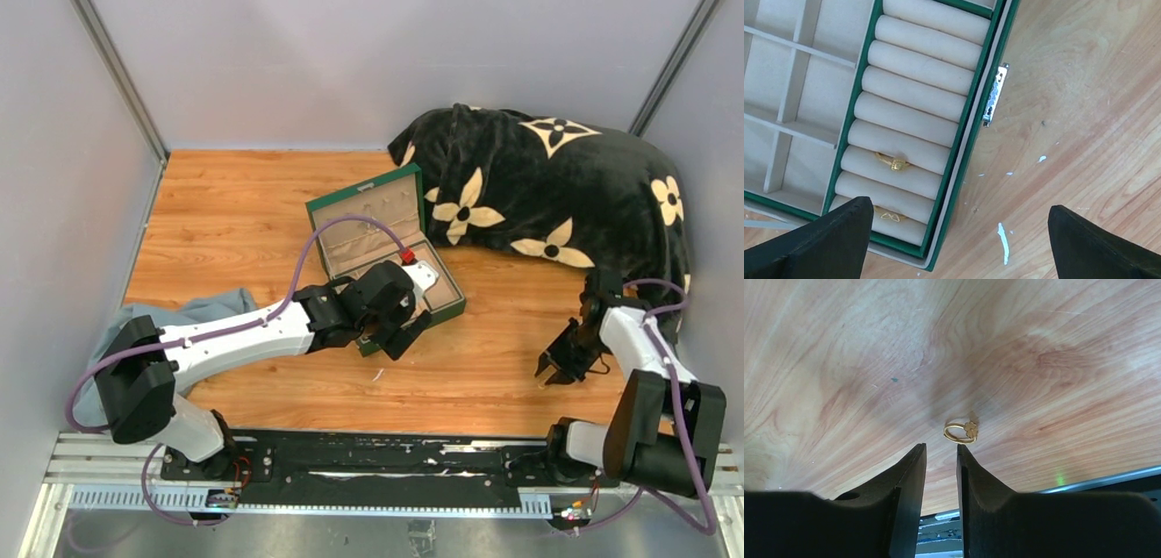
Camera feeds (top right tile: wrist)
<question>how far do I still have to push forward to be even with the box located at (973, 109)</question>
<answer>6.4 centimetres</answer>
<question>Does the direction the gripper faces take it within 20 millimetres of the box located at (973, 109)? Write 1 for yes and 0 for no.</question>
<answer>1</answer>
